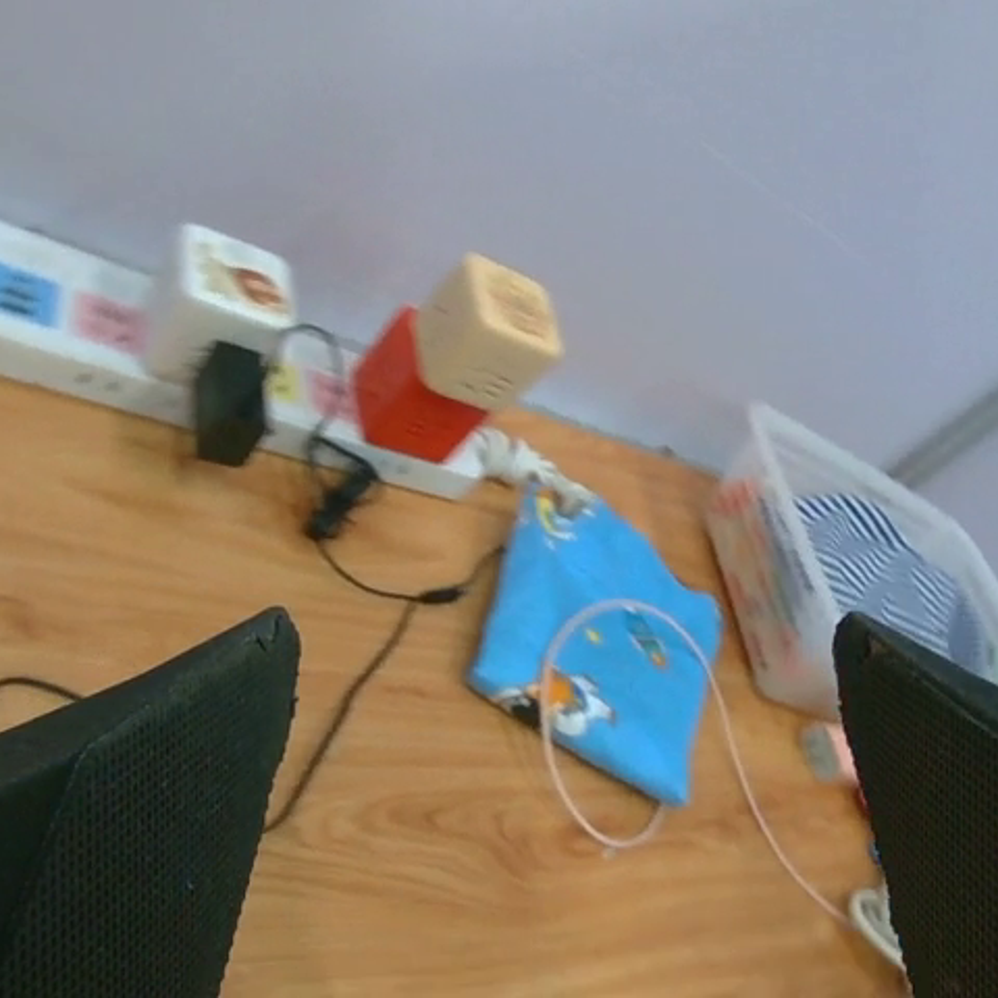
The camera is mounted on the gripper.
Question: From the camera's viewpoint, should the white power strip be moved left or right to close the sideways gap to the black plug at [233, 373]?
Answer: Right

Question: Suppose the white power strip gets carried past the black plug to its far side. Would it go left or right across the image?
Answer: Right

